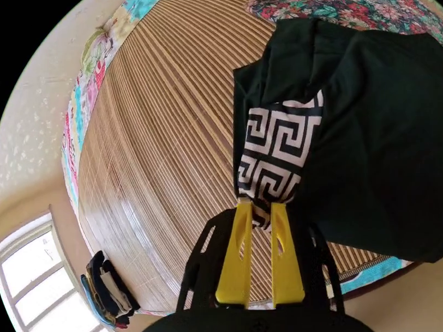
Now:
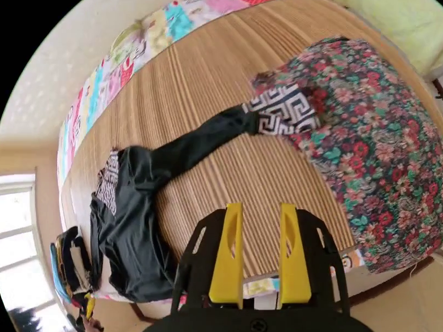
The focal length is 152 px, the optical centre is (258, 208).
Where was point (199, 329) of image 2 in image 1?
on the gripper
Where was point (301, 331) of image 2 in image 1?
on the gripper
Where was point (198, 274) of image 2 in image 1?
on the gripper
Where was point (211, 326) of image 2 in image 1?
on the gripper
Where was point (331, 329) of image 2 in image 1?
on the gripper
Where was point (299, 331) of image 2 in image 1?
on the gripper
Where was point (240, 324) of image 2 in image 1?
on the gripper
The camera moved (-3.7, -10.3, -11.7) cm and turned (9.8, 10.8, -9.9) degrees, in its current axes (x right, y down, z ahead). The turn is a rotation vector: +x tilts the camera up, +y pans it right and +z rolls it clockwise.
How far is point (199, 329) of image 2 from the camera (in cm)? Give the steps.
In image 1: it moves with the camera, so can't triangulate
Depth by eye ≈ 4.2 cm
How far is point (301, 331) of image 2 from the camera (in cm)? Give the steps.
In image 1: it moves with the camera, so can't triangulate
Depth by eye ≈ 4.2 cm
